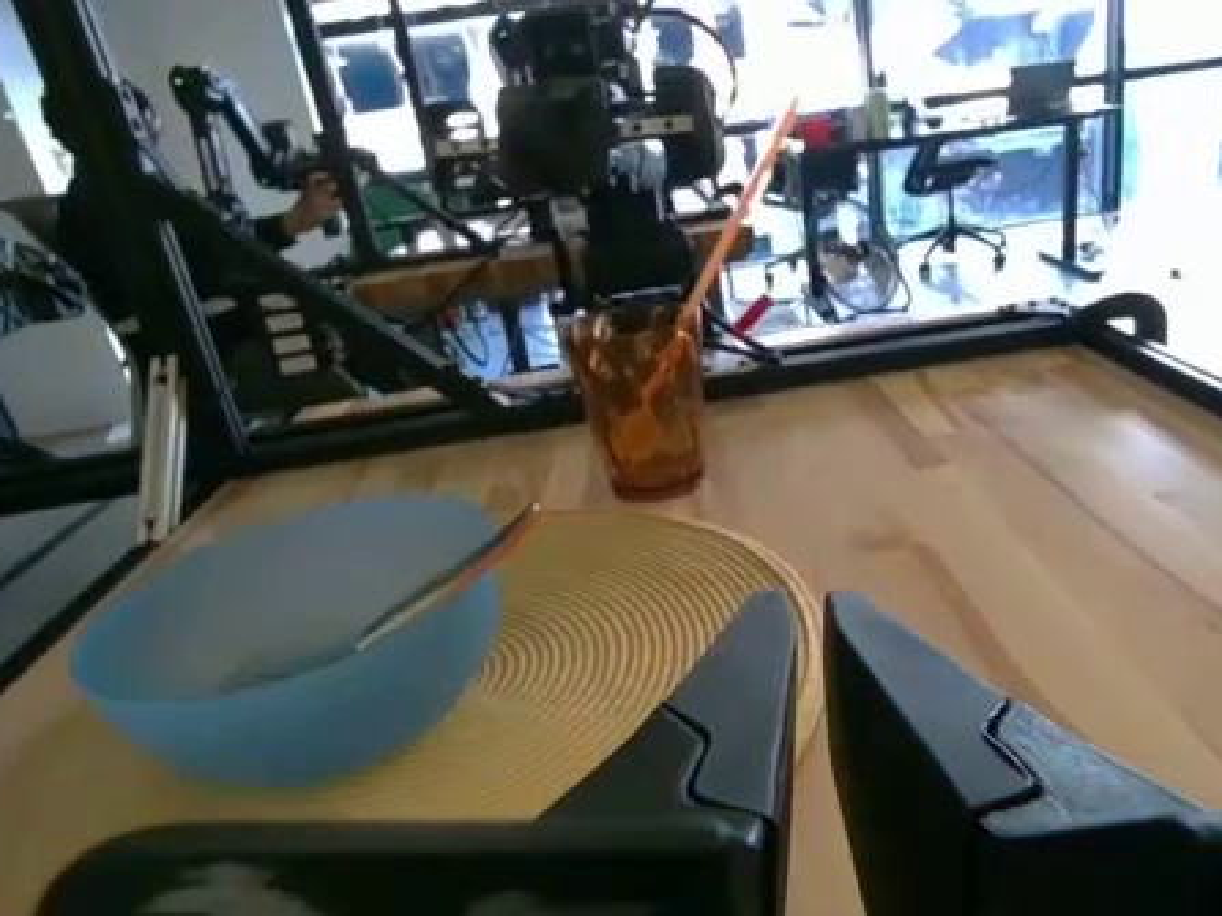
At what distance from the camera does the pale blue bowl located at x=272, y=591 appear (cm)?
About 43.2 cm.

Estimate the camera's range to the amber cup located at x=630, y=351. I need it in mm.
About 529 mm.

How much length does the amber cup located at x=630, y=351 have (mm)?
About 127 mm.

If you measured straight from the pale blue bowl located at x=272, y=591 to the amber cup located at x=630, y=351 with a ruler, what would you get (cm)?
About 23.1 cm.

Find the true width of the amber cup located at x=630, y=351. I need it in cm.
About 7.5 cm.

